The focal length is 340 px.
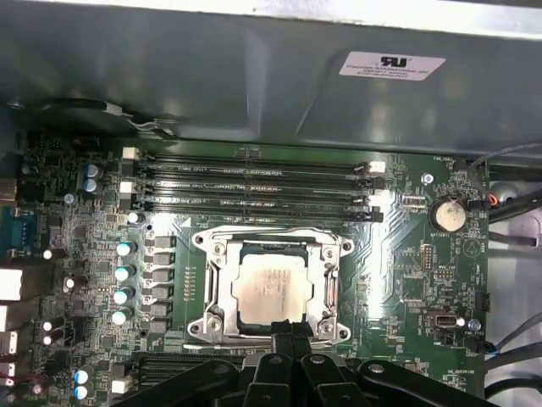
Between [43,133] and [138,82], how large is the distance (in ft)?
0.382

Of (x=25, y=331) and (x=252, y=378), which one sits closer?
(x=252, y=378)

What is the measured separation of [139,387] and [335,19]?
21.7 centimetres

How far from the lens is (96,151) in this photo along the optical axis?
21.4 centimetres

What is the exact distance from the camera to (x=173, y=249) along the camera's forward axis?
0.213 metres

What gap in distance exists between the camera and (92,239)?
211mm

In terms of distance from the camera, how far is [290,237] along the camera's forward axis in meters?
0.214

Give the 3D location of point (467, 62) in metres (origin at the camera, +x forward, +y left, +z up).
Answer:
(0.104, -0.062, 0.046)

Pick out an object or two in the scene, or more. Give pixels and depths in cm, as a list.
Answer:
- cpu [271, 287]: 20.8 cm
- green motherboard [406, 281]: 22.0 cm

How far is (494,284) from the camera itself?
23.7 centimetres

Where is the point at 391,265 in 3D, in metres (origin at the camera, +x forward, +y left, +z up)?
(0.220, -0.080, -0.038)

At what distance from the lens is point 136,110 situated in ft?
0.584

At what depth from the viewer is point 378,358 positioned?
0.218m

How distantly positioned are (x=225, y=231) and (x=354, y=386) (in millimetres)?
136

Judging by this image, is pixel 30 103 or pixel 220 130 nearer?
pixel 30 103

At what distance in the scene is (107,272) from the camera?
211mm

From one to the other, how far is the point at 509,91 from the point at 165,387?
6.13 inches

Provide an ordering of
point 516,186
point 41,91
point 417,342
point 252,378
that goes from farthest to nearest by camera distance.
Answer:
point 516,186 → point 417,342 → point 41,91 → point 252,378
